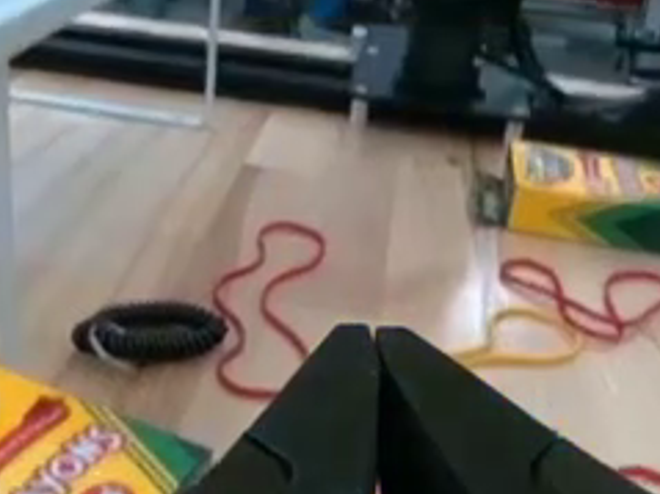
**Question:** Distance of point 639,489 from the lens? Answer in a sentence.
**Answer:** Point 639,489 lies at roughly 6.8 cm from the camera.

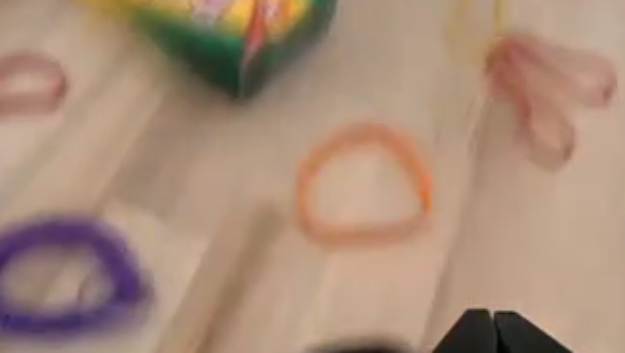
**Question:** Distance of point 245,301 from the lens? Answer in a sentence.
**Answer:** Point 245,301 lies at roughly 24.6 cm from the camera.

